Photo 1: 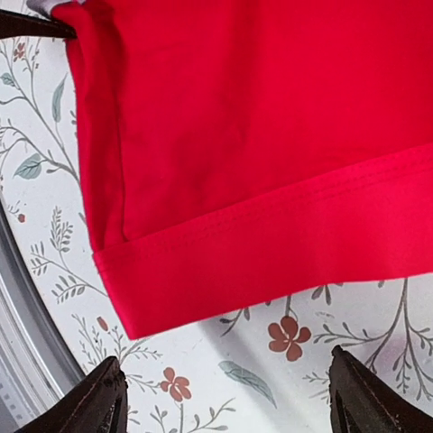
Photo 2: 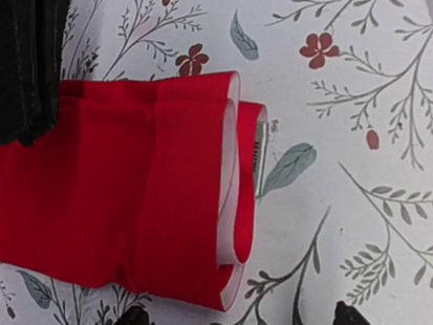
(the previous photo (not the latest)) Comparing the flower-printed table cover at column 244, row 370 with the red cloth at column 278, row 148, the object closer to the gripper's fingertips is the flower-printed table cover.
